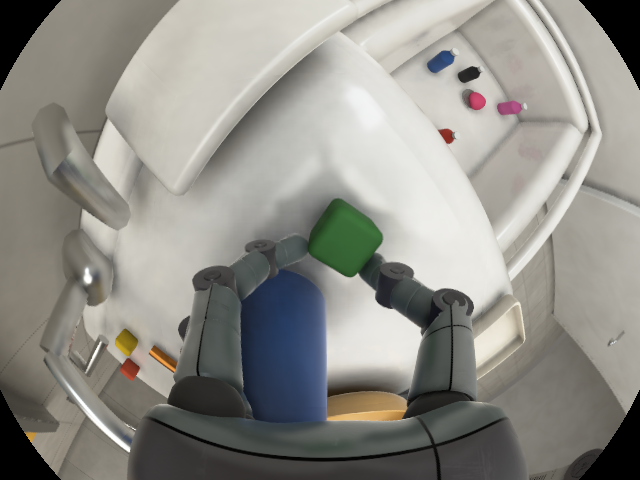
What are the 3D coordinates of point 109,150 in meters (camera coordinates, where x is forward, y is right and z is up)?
(0.108, -0.184, 0.078)

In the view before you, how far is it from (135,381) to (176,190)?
219.9 cm

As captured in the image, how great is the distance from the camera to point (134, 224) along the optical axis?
145 millimetres

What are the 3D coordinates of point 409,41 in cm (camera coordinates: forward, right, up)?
(33.1, 22.3, 49.5)

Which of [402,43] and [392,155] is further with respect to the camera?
[402,43]

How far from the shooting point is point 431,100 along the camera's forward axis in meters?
0.69

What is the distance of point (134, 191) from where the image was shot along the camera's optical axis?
0.443ft

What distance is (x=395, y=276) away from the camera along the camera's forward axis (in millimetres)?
96

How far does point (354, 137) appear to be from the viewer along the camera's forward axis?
0.397 feet

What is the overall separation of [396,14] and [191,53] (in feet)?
1.74

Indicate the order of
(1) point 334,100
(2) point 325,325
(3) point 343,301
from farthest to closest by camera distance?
(3) point 343,301 → (2) point 325,325 → (1) point 334,100

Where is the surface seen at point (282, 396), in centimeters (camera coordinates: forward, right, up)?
(7.0, -1.5, -6.4)

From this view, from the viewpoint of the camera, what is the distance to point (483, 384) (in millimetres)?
1830

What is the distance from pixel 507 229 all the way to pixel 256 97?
0.78 meters

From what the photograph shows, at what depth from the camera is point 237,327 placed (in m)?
0.06

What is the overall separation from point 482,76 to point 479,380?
3.11 metres

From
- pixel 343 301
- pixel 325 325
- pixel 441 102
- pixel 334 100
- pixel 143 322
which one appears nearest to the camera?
pixel 334 100

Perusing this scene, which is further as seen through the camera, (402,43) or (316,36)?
(402,43)

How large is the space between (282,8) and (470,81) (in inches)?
44.33

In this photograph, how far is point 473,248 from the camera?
0.15m

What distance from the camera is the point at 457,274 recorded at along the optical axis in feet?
0.52

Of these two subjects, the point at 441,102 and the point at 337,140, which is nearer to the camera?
the point at 337,140

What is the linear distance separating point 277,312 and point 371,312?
9.5 centimetres
